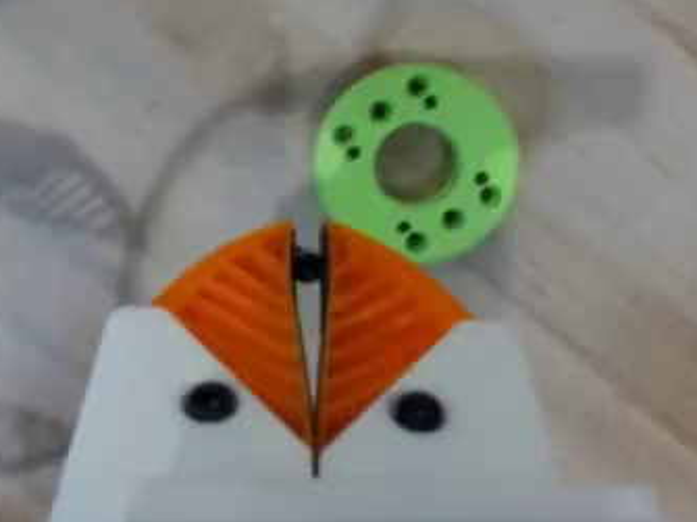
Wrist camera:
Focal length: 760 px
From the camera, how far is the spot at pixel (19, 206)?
346 millimeters.
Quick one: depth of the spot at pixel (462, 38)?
338 millimeters.
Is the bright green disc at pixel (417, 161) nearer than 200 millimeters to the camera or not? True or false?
False.
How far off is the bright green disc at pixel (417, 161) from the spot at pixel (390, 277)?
179 millimeters.
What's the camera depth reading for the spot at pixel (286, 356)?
163 millimeters.
